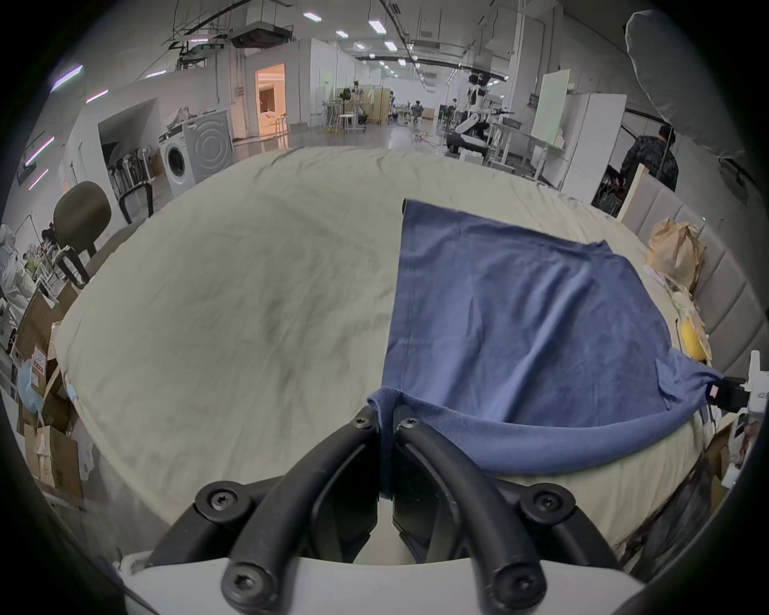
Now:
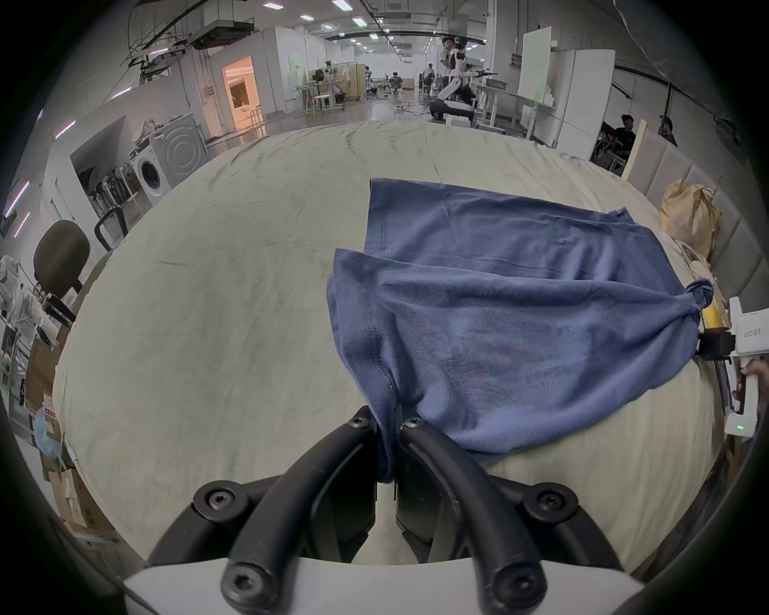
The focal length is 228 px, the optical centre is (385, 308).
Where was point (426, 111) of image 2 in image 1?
[443, 142]
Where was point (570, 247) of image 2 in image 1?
[550, 265]
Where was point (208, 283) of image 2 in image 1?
[267, 253]
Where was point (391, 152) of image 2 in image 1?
[415, 180]
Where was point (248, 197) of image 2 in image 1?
[296, 196]
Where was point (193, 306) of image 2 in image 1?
[253, 267]
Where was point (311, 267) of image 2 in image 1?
[358, 253]
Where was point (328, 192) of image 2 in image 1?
[367, 204]
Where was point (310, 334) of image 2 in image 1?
[360, 293]
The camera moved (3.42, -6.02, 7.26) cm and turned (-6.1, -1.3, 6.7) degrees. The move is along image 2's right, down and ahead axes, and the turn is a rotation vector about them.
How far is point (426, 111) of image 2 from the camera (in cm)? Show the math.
Same point in image 1: (443, 142)
Lens distortion: too large to triangulate
Depth by eye ≈ 299.6 cm
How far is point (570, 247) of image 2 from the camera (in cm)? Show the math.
Same point in image 1: (550, 265)
Lens distortion: too large to triangulate
Depth by eye ≈ 22.2 cm
